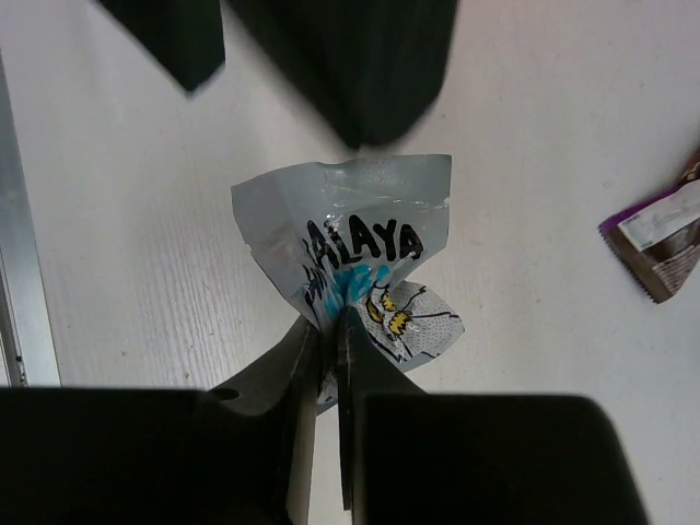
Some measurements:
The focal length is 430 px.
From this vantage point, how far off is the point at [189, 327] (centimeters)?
around 25.0 cm
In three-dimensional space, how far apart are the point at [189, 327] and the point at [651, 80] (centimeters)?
around 33.4 cm
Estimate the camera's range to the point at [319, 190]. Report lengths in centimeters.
around 14.2 cm
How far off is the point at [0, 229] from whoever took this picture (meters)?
around 0.238 m
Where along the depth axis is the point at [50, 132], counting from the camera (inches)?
around 9.3 in
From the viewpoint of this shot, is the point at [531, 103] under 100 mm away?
no
